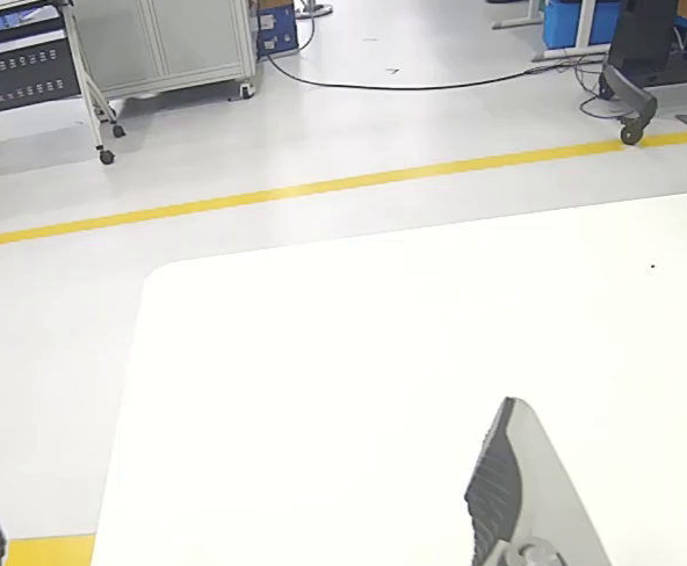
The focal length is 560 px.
[request] Tell me how far into the scene the spot at x=193, y=382 sits, measured from the camera.
[reply] 387 millimetres or so.
[request] How far is the spot at x=353, y=348 from me, looking through this camera?
[reply] 411 millimetres from the camera.
[request] Tell me by how much the spot at x=151, y=49 is farther from the camera than the spot at x=290, y=479.
[reply] 2579 millimetres more distance.
[request] I'd like the distance from the camera to the spot at x=164, y=111.
[reply] Roughly 3004 millimetres.
[request] Give the 3D distance separating the spot at x=114, y=2 and the spot at x=164, y=111.
[reply] Estimated: 545 millimetres.
